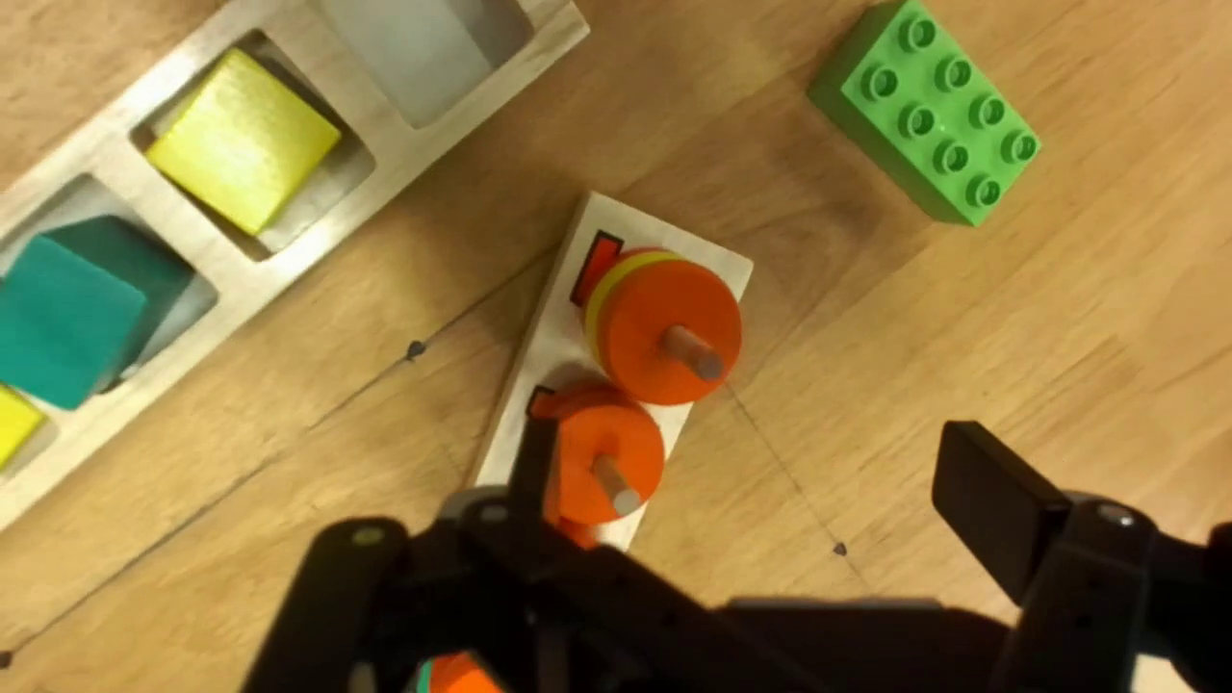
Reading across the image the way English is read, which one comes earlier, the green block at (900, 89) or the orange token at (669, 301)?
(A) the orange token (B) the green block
A
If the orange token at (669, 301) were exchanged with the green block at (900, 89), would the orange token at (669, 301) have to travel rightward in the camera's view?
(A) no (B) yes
B
